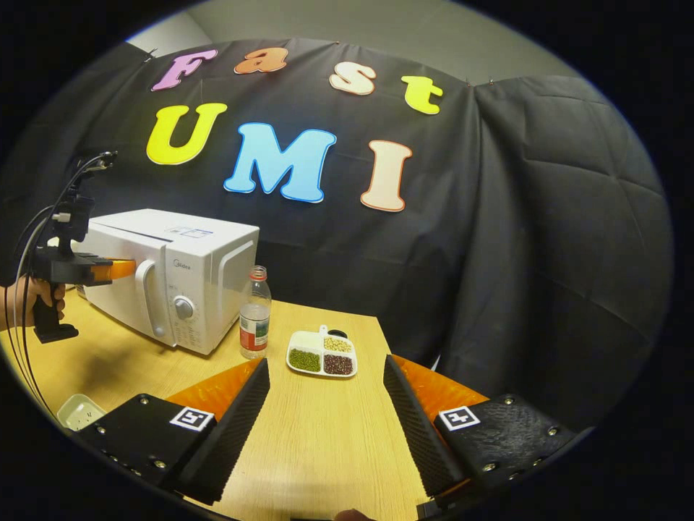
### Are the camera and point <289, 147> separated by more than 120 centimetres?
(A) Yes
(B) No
B

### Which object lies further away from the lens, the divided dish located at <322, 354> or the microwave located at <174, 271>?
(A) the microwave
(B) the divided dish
B

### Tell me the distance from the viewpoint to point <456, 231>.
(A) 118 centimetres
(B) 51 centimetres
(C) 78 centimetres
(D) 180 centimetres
C

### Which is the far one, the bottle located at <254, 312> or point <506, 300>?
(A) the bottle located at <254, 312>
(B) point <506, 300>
B

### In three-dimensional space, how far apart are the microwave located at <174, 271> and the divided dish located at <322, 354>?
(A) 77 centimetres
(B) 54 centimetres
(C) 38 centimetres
C

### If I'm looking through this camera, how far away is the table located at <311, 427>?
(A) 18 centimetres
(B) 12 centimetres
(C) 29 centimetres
C

